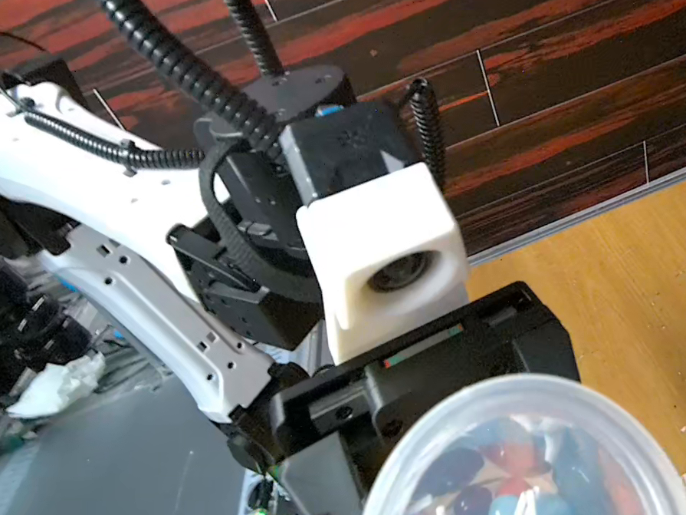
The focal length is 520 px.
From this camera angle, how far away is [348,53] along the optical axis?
690 mm

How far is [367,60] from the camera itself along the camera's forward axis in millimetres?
693

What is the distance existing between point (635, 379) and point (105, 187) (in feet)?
1.62

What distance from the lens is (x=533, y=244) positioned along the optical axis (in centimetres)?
74.1

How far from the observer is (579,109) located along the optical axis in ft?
2.33

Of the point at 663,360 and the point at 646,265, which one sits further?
the point at 646,265

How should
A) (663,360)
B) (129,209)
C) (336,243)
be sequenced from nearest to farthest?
(336,243) → (129,209) → (663,360)

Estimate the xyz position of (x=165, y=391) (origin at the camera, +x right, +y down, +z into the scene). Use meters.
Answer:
(-0.242, 0.185, 0.887)

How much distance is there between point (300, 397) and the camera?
0.19m

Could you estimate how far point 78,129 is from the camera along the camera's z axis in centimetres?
40.1

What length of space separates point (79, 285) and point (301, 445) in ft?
1.23

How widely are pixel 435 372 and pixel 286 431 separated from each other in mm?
55

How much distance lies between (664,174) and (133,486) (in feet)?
2.88

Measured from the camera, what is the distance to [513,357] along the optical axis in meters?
0.17

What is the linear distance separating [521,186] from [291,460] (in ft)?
2.30

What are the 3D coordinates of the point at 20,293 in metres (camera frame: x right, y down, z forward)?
(-0.485, 0.052, 1.031)

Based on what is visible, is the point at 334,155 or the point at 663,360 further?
the point at 663,360

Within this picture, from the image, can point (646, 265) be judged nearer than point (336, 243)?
No

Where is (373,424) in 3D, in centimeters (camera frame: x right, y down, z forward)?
(1.1, 5.0, 17.2)

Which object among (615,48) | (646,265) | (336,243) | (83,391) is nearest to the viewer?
(336,243)

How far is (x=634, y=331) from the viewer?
0.54 m

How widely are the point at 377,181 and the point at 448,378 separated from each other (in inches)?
3.02

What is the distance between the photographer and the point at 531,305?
0.18 metres
